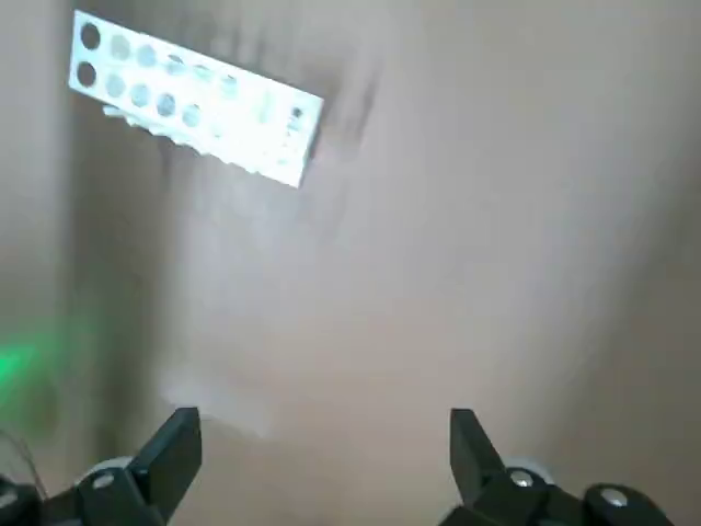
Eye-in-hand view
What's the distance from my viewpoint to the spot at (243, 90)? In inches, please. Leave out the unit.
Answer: 14.4
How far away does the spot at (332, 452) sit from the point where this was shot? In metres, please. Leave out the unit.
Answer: 0.578
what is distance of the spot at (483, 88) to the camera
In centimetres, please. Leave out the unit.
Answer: 41.2
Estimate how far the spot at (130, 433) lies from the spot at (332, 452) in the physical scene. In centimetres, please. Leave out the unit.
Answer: 32.6
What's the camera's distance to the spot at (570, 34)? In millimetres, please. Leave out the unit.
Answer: 384
